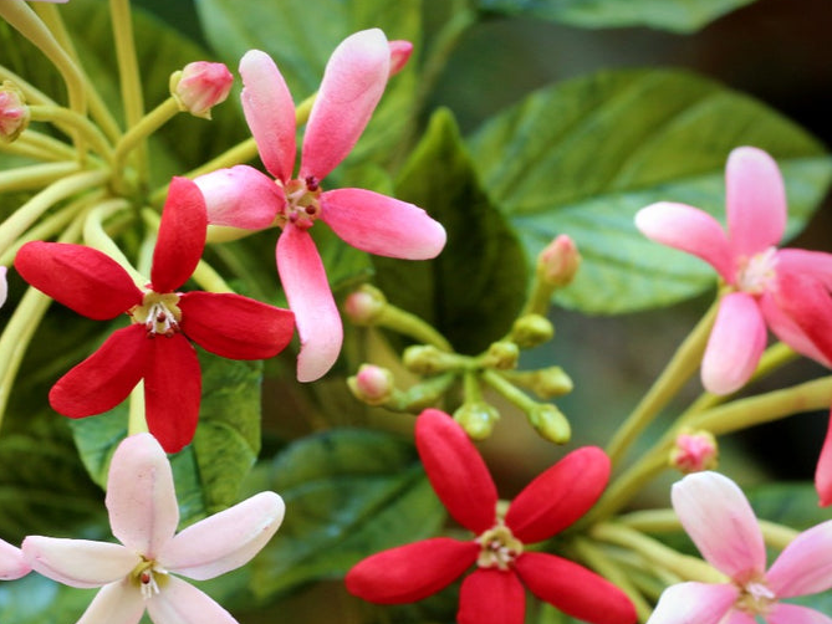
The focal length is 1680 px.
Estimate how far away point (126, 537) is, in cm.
17.6
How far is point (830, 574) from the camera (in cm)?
18.5
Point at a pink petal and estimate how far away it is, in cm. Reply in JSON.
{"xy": [309, 303], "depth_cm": 18.0}
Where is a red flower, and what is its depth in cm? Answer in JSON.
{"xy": [496, 550], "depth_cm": 19.5}
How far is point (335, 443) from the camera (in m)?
0.235
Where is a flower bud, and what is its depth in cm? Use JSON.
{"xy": [200, 86], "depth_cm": 18.7}
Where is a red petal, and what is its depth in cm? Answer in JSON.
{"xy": [411, 569], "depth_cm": 19.0}
